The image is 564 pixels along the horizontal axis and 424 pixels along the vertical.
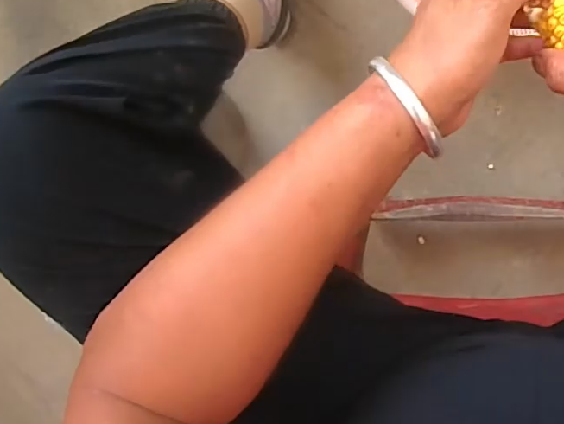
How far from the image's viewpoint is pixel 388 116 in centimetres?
24.5

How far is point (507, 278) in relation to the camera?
791 mm

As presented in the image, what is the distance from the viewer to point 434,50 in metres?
0.237

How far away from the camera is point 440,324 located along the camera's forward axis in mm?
353

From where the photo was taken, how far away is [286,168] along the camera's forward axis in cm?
25.6

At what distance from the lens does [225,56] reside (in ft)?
1.465

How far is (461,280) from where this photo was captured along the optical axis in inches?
31.73

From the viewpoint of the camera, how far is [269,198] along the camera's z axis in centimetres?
25.4

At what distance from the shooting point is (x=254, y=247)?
247 millimetres
